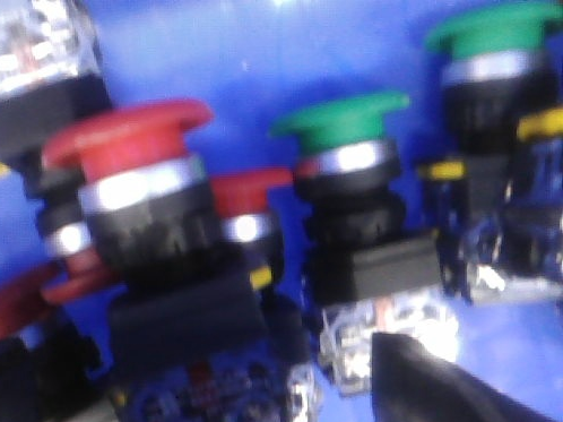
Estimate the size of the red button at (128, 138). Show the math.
True size ≈ 3.7 cm
Opposite edges: (44, 163), (212, 115)
Size in pixels = √((212 − 44)² + (163 − 115)²) = 175 px
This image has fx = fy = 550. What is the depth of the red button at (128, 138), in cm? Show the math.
Distance = focal length × true size ÷ size in pixels = 550 × 3.7 ÷ 175 = 11.6 cm
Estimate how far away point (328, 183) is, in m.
0.145
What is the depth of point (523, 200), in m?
0.138
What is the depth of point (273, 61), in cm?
17.0
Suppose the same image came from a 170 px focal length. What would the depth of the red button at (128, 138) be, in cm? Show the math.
Distance = focal length × true size ÷ size in pixels = 170 × 3.7 ÷ 175 = 3.6 cm
